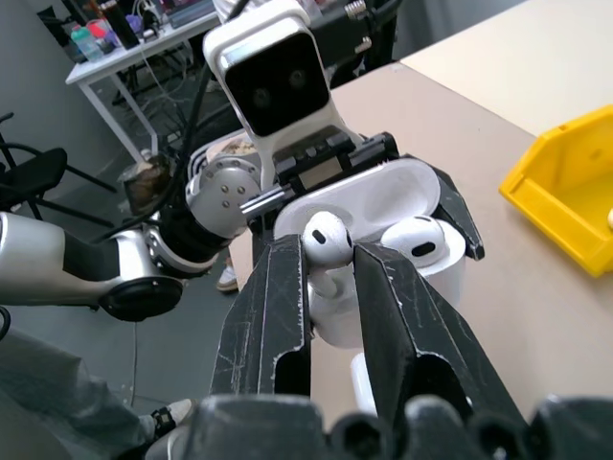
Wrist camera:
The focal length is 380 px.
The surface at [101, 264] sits 12in from the camera.
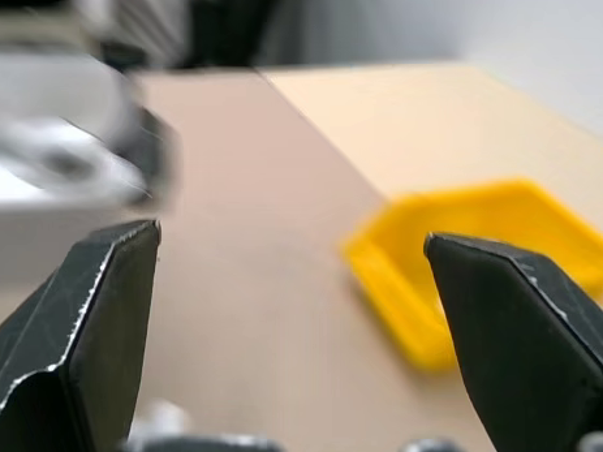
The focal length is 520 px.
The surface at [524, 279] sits 3in from the camera.
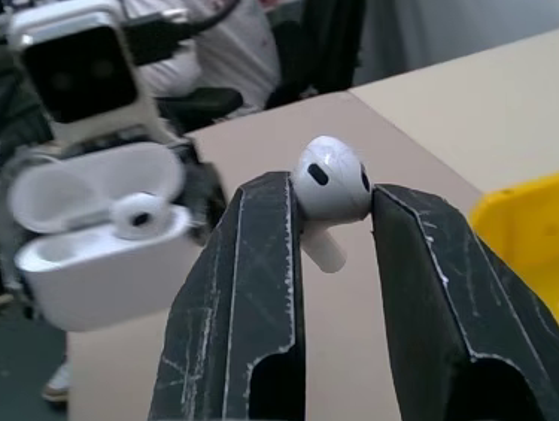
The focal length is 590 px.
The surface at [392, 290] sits 3in from the camera.
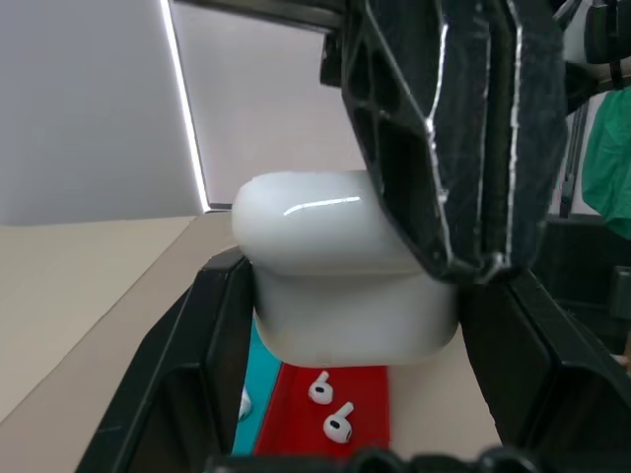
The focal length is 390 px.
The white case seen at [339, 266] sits 3in from the camera.
